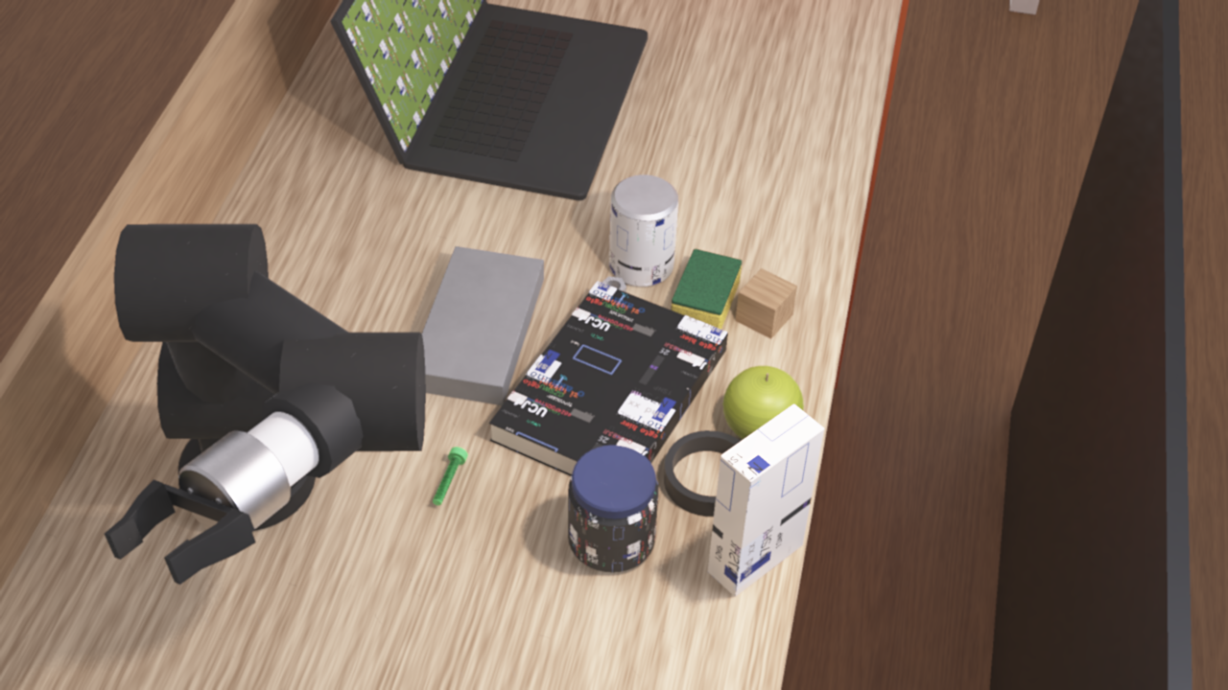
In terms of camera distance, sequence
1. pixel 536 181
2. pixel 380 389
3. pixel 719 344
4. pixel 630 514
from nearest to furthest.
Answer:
pixel 380 389, pixel 630 514, pixel 719 344, pixel 536 181

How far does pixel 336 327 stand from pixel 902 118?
232.4cm

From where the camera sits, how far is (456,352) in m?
1.73

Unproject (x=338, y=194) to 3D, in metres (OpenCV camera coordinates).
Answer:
(-0.328, -0.180, 1.942)

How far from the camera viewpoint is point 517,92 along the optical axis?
81.11 inches

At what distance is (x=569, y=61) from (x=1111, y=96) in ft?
2.71

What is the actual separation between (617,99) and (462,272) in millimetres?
376

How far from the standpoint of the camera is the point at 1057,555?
2110 mm

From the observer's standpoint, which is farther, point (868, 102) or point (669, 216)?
point (868, 102)

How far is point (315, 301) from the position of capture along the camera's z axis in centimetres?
182.2

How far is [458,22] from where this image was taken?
210.6 centimetres

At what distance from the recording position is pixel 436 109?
2.03 m

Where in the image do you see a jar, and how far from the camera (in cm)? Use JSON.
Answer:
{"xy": [612, 509], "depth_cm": 151.1}

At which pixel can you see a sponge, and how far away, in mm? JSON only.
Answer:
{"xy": [707, 287], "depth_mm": 1799}

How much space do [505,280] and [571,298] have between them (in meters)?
0.08

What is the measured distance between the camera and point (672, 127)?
2.04m

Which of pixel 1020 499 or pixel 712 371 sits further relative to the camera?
pixel 1020 499

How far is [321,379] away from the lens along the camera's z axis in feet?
4.32

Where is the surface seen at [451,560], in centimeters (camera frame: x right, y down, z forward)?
(-15.8, 21.0, 159.0)
